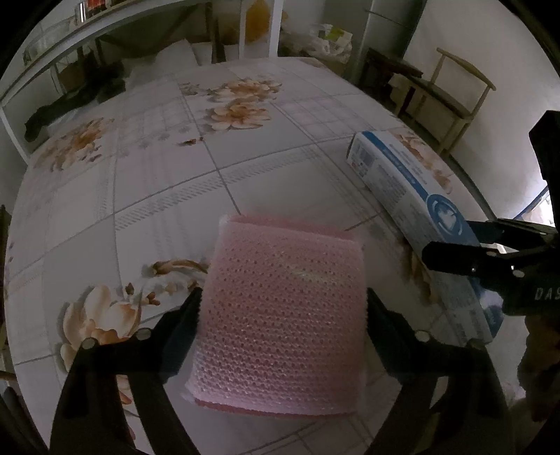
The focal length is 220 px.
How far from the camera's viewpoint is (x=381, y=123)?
0.793ft

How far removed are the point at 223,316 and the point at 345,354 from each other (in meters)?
0.054

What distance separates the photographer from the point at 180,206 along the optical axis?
0.499 feet

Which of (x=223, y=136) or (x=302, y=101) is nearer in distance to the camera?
(x=223, y=136)

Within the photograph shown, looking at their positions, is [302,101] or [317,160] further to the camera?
[302,101]

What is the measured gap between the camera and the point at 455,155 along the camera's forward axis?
1.055m

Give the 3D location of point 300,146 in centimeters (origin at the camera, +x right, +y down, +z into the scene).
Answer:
(2.0, -8.8, 19.6)

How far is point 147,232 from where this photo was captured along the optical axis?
13.9cm

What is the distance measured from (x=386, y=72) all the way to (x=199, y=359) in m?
1.514

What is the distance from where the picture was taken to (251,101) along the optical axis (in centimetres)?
23.8

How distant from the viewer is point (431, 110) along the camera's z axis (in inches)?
41.73

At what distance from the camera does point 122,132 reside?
0.205 m

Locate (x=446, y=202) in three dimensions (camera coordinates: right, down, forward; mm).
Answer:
(130, -28, 131)

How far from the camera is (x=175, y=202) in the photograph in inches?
6.04

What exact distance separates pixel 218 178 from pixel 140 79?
1020 mm

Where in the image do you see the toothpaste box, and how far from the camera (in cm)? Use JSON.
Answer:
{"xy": [402, 186], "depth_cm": 13.7}

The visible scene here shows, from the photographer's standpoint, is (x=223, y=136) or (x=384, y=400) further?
(x=223, y=136)

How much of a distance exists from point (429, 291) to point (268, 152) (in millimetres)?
179
